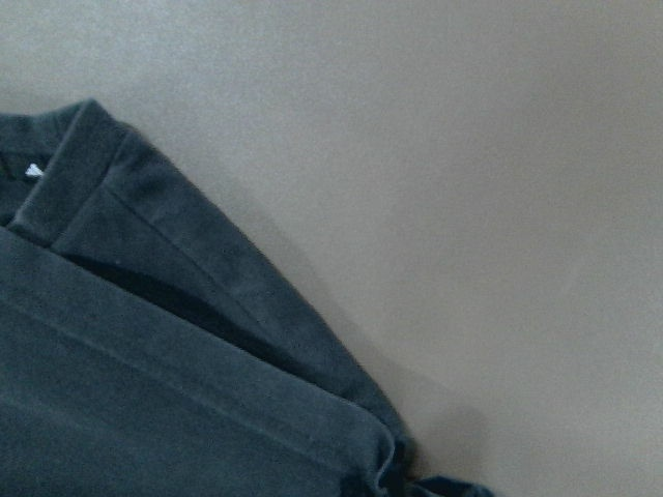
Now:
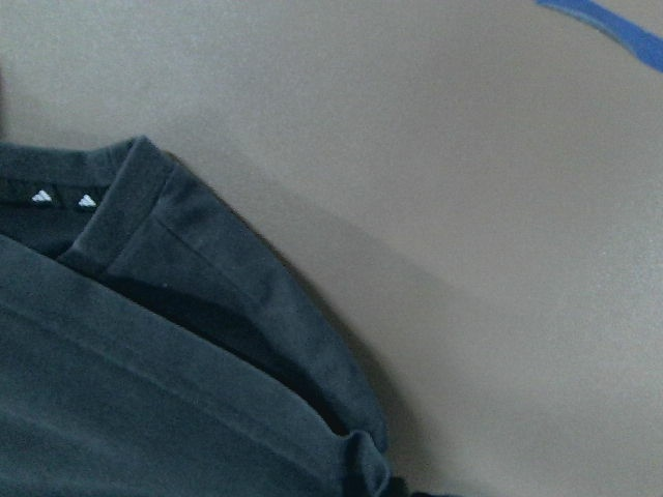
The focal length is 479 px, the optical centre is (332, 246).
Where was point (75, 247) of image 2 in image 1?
[17, 219]
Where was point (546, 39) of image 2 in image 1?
out of view
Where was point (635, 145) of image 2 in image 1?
[650, 111]
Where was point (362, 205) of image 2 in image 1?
[339, 177]
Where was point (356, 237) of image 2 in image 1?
[333, 213]
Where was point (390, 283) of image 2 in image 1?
[369, 265]
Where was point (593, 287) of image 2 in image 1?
[604, 274]
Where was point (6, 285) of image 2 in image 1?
out of view
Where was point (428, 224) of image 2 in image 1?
[413, 198]
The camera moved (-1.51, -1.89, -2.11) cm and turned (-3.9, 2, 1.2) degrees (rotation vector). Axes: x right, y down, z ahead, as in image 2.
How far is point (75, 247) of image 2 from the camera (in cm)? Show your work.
In image 1: (17, 219)
Lens distortion: small
With the camera's turn undone = (17, 219) rotated by (3.9, -2, -1.2) degrees = (-10, 192)
Disparity in x = -10 - 75 = -85 px
Pixels from centre = -10 - 332 = -342 px
Depth = (focal length × move right - pixels from centre × move ahead) / disparity = (479 × (-1.51) - (-342) × (-2.11)) / (-85) = (-723.29 - 721.62) / (-85) = -1444.91 / (-85) = 17.0 cm
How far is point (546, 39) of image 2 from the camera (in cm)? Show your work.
In image 1: out of view, so can't triangulate
Estimated depth ≈ 17.2 cm
